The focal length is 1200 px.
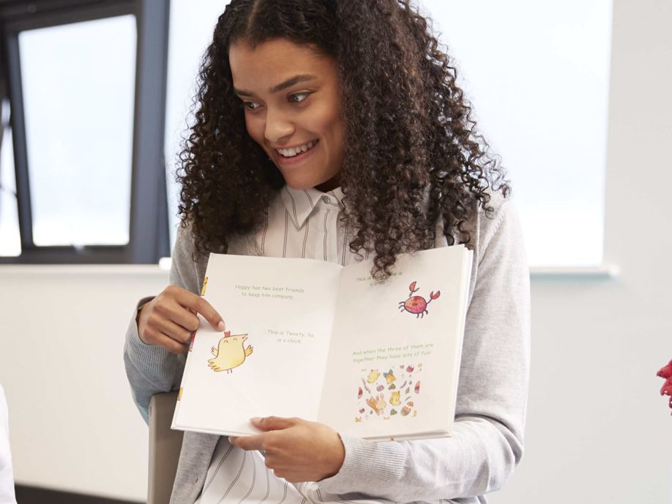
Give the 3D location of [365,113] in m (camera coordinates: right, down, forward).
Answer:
(0.04, -0.19, 1.64)

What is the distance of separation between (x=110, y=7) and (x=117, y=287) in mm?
1258

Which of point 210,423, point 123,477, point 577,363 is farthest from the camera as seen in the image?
point 123,477

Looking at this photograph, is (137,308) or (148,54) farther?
(148,54)

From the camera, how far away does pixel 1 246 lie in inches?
218

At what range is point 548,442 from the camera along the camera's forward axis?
3658mm

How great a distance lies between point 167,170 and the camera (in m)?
5.09

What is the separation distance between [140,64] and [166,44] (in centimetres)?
17

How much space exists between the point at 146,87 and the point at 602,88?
197 centimetres

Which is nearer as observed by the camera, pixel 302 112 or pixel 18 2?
pixel 302 112

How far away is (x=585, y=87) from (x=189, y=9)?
6.20 feet

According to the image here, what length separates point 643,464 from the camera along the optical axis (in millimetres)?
3446

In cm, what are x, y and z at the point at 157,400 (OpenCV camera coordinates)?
(-25, 21, 165)

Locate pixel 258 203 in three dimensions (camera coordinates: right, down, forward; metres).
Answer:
(-0.11, -0.07, 1.74)

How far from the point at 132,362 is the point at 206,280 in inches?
7.1

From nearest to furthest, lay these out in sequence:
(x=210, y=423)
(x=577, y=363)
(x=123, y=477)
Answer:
1. (x=210, y=423)
2. (x=577, y=363)
3. (x=123, y=477)

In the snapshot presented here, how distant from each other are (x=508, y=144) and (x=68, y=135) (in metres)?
2.27

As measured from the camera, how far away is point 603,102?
3.76 meters

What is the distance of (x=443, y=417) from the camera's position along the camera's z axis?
55.2 inches

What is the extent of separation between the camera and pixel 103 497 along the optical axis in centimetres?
477

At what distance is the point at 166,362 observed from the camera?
1649mm

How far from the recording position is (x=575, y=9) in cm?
383
